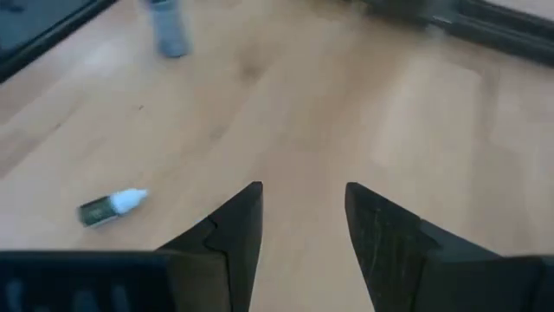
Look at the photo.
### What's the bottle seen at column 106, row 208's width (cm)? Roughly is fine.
around 2 centimetres

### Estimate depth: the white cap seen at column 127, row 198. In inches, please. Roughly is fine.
around 9 inches

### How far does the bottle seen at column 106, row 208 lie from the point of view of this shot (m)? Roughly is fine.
around 0.21 metres

